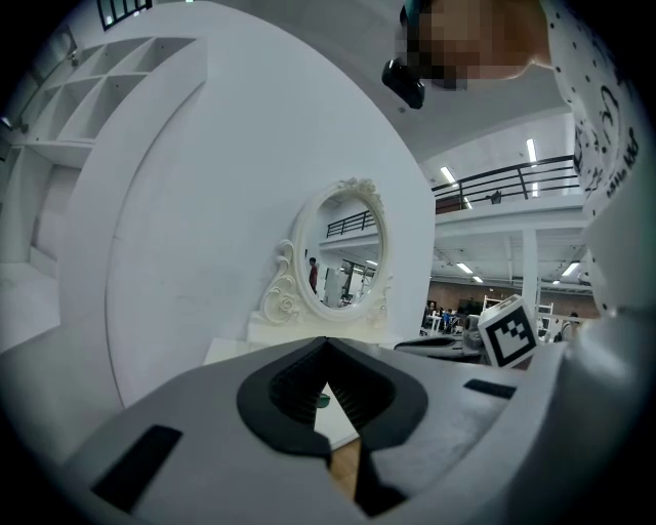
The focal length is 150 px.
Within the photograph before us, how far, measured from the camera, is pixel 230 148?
48.4 cm

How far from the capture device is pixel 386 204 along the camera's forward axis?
2.856 feet

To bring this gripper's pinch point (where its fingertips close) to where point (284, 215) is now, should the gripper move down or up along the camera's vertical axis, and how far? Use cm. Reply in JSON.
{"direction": "up", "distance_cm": 24.4}

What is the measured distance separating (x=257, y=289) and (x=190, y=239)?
31.4cm

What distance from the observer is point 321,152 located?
665 mm

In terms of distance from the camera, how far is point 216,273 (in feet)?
1.621

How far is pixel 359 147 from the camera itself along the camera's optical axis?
775mm

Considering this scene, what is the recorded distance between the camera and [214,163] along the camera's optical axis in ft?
1.524

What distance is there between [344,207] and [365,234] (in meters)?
0.180

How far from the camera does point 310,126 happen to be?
63.2 cm

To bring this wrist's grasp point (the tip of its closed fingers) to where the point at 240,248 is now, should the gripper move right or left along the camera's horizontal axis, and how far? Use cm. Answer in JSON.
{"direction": "left", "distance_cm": 33.0}

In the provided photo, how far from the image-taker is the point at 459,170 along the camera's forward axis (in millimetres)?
3498

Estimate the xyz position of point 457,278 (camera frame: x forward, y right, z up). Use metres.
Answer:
(4.903, 4.992, -0.597)

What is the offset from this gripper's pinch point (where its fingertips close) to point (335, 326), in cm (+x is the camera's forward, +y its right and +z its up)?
(55.8, 3.0, -23.4)

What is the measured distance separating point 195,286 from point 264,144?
0.640 m

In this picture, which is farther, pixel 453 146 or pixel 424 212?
pixel 453 146

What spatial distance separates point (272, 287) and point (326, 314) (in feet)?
0.839

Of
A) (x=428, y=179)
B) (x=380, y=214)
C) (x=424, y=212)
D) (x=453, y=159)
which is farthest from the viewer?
(x=428, y=179)

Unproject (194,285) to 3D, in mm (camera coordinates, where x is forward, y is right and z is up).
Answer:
(456, -480, -82)

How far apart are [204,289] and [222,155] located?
52.8 cm

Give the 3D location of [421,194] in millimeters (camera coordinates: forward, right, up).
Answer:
(1103, 779, 567)

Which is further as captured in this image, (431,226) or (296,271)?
(431,226)

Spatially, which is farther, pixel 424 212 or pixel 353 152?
pixel 424 212

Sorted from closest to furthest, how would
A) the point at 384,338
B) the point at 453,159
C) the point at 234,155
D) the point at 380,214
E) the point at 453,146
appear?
the point at 234,155 < the point at 384,338 < the point at 380,214 < the point at 453,146 < the point at 453,159

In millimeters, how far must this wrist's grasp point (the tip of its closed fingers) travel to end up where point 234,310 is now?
560

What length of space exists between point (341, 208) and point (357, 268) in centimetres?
30.5

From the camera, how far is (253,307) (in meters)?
0.553
